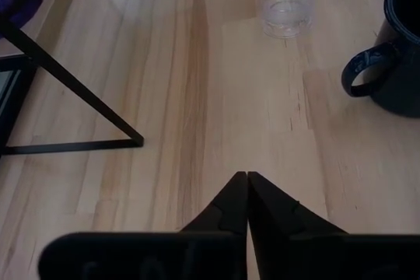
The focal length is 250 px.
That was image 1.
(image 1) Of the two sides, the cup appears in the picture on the right.
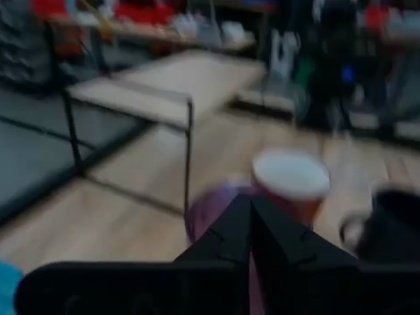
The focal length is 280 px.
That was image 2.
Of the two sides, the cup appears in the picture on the right.
